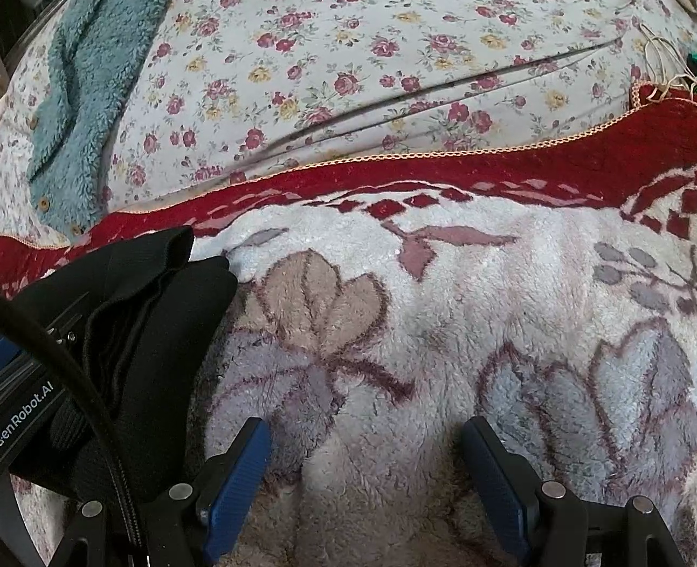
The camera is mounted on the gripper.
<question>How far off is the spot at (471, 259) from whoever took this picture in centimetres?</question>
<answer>17 cm or so.</answer>
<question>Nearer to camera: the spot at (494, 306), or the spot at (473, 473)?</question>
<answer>The nearer one is the spot at (473, 473).</answer>
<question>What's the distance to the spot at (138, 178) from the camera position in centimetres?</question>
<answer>It's 38 cm away.</answer>
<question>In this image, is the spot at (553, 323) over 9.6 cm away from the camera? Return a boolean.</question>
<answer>True</answer>
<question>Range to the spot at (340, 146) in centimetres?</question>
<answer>Estimated at 34 cm.</answer>
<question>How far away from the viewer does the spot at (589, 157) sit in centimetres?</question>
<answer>Depth: 27 cm.</answer>
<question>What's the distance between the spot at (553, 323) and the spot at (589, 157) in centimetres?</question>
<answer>~26 cm</answer>
